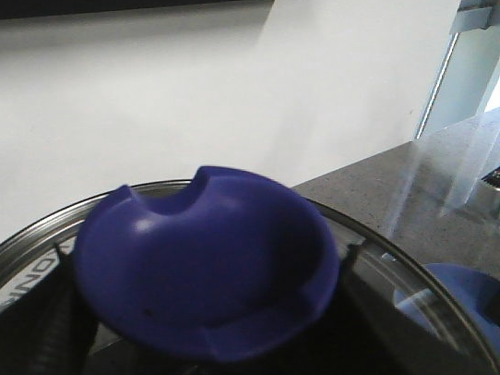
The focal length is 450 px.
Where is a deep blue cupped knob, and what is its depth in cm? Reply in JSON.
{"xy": [216, 271], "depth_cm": 10.0}
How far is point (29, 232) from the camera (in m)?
0.184
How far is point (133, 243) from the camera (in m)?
0.101
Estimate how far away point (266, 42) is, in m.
0.501
